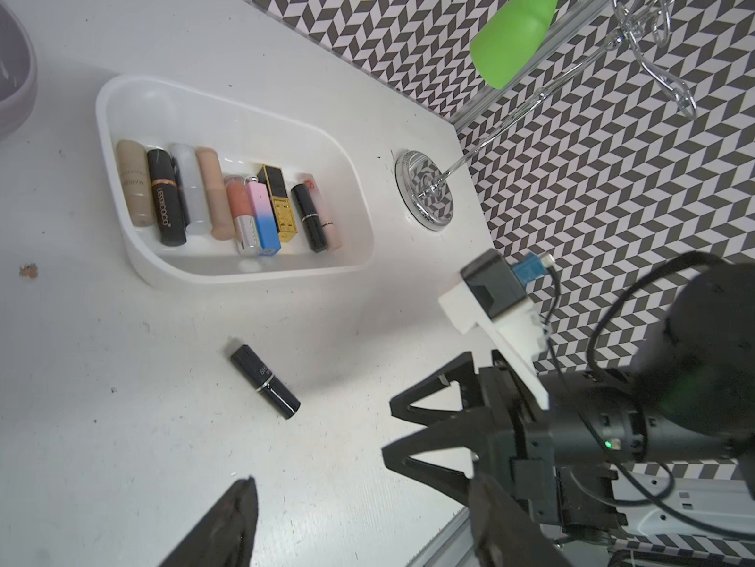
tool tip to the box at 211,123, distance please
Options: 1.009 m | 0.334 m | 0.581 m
0.334 m
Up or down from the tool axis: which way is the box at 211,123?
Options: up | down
up
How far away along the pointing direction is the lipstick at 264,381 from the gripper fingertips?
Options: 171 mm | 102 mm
171 mm
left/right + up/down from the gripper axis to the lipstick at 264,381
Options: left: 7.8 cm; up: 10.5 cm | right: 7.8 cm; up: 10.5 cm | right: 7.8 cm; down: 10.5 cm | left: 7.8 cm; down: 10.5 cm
left: 7.8 cm; down: 10.5 cm
